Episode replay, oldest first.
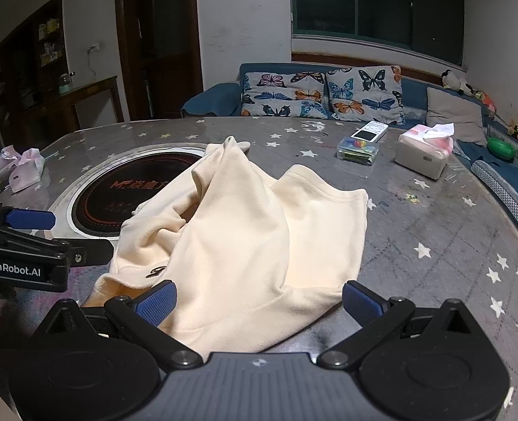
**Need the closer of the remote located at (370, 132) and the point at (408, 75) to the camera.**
remote located at (370, 132)

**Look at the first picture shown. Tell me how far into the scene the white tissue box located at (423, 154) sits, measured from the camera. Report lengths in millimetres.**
349

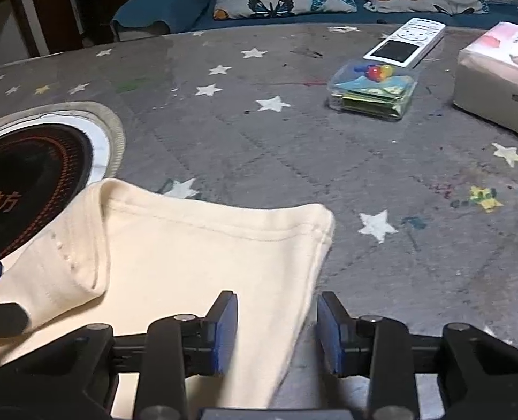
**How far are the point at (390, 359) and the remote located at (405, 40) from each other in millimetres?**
395

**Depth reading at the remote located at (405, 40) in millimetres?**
380

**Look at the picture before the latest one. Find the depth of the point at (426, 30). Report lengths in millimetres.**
1873

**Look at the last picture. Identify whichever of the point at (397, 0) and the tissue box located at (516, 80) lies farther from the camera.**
point at (397, 0)

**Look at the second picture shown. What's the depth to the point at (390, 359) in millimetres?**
74

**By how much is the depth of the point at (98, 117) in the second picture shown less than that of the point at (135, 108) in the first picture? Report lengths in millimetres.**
1982

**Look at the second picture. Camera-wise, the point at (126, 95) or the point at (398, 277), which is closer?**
point at (398, 277)

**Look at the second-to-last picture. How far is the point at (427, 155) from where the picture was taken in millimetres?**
343

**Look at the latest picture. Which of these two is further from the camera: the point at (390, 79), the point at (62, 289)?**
point at (390, 79)

